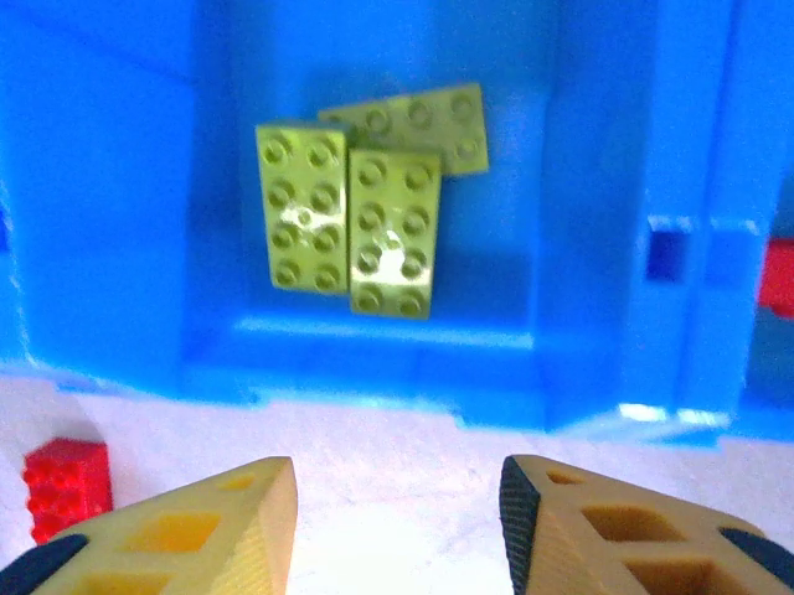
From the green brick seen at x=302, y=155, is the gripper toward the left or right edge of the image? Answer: right
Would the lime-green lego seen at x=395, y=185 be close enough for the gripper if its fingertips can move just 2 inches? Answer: no
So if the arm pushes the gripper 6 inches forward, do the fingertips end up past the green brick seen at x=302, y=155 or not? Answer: yes
